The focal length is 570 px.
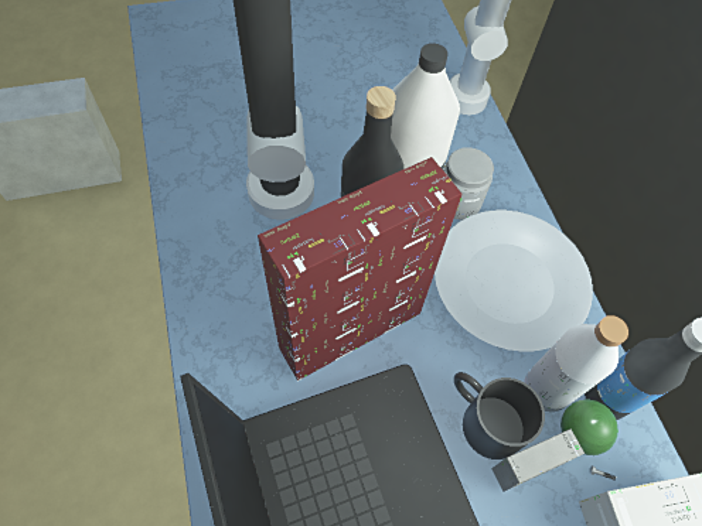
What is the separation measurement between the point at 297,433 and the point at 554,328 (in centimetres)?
37.5

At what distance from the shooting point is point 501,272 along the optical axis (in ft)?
2.757

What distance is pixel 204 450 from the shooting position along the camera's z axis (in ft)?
1.630

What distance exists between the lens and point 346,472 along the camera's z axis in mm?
687

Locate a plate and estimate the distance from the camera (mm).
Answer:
[513, 280], 834 mm

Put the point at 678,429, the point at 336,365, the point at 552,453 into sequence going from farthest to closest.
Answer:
the point at 678,429
the point at 336,365
the point at 552,453

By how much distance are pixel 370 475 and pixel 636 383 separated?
12.80 inches

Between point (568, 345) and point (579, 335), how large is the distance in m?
0.018

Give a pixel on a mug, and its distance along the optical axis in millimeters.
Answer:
(500, 415), 736 millimeters

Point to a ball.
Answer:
[590, 426]

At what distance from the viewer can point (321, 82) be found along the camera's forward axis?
1.020 meters

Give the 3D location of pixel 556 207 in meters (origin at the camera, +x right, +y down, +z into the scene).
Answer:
(0.561, -0.152, 1.544)

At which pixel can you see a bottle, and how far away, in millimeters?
[576,362], 621 millimeters

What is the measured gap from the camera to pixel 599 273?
1414 mm

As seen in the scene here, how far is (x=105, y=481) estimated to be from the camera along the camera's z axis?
1398mm

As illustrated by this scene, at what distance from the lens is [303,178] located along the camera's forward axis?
0.871 meters

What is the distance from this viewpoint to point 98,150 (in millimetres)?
1690

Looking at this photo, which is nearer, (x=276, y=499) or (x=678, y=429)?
(x=276, y=499)

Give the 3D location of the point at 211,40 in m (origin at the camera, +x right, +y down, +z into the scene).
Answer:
(-0.255, -0.409, 1.061)

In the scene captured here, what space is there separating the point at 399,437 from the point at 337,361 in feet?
0.424

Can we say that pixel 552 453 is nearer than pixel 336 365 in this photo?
Yes
